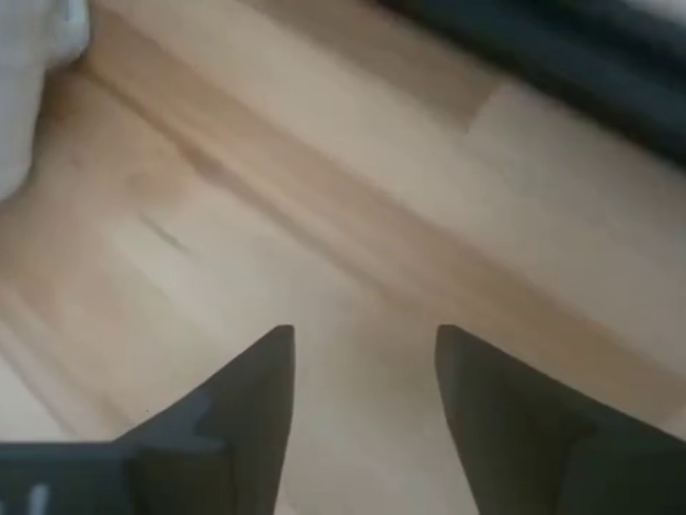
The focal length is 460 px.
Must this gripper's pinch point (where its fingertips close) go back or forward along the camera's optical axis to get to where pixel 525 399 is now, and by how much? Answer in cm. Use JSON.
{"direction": "back", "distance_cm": 4.0}

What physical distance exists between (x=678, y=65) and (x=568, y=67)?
2.0 centimetres

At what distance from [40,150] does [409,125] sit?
5.65 inches

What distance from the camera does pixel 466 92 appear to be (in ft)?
0.400

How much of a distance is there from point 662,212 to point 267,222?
10.2cm

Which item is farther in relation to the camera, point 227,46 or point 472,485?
point 227,46

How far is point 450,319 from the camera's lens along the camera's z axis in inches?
4.83

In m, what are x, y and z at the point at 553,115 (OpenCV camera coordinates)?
(0.052, -0.035, 0.115)

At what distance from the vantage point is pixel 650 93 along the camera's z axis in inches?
3.87

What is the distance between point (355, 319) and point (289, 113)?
0.064m

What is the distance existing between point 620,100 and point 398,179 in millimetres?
54

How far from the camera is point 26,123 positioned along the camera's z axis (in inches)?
5.82

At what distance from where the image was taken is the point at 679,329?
0.106m

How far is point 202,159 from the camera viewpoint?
0.490 ft

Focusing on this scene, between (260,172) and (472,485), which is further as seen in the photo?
(260,172)

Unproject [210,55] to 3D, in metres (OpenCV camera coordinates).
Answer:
(-0.043, -0.066, 0.149)

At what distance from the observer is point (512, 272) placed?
11.8cm

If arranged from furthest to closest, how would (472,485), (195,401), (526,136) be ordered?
(526,136)
(472,485)
(195,401)

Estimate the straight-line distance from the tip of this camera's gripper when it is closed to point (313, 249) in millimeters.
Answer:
37

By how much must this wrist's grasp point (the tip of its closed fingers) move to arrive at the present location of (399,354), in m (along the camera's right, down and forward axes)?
(0.008, 0.008, 0.018)

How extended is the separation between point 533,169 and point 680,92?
3.2 cm

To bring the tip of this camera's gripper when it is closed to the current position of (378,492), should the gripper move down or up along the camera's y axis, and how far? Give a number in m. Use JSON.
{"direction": "down", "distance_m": 0.047}

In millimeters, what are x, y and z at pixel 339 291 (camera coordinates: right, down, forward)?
(-1, 10, 133)

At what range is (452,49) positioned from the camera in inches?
4.85

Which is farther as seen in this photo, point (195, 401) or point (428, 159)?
point (428, 159)

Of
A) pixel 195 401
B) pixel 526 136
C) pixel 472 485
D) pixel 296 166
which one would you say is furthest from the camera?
pixel 296 166

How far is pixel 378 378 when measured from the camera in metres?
0.129
